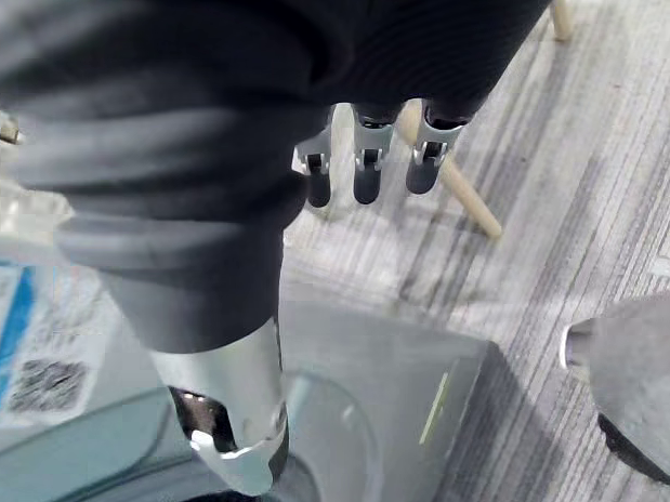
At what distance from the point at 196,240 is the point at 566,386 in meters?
0.544

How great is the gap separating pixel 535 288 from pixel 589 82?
0.323m

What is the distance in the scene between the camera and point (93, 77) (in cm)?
3.8

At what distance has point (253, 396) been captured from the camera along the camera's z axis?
0.236 ft

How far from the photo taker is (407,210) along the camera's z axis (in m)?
0.666

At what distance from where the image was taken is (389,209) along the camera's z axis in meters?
0.696

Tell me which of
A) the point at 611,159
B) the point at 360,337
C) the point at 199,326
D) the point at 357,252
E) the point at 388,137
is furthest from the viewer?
the point at 357,252

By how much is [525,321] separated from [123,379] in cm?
51.6

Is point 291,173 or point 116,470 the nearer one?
point 291,173

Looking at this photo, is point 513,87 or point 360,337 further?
point 513,87

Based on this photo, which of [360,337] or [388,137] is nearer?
[388,137]

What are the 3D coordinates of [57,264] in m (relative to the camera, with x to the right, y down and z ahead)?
(-0.114, 0.006, 0.130)

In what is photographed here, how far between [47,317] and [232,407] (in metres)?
0.091

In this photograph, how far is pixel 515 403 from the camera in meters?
0.473

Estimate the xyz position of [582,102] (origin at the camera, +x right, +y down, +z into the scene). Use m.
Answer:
(0.374, -0.225, 0.517)

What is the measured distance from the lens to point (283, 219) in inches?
2.37

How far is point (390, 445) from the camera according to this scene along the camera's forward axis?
1.086ft

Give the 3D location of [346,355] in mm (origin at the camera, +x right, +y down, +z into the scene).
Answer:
(9, 79, 246)

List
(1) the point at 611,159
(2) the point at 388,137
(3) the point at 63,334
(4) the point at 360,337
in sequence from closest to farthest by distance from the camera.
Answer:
(3) the point at 63,334 < (2) the point at 388,137 < (4) the point at 360,337 < (1) the point at 611,159

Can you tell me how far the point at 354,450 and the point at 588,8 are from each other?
2.401 ft

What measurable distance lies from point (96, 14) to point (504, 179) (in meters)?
0.616

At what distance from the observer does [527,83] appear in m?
0.576

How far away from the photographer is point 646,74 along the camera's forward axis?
0.473 metres
